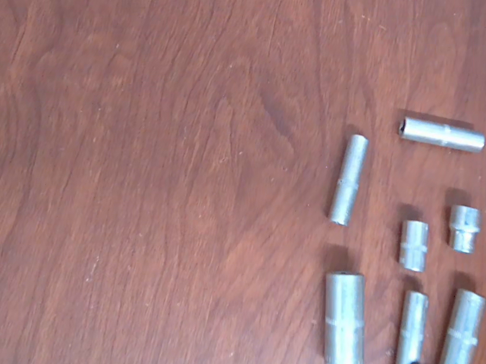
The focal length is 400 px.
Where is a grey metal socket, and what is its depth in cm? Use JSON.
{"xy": [356, 147], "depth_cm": 22.3}
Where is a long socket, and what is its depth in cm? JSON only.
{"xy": [416, 301], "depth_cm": 21.2}
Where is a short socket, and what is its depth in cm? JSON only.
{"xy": [463, 216], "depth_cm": 21.7}
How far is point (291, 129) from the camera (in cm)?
23.1
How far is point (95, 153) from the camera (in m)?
0.221
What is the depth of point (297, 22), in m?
0.243
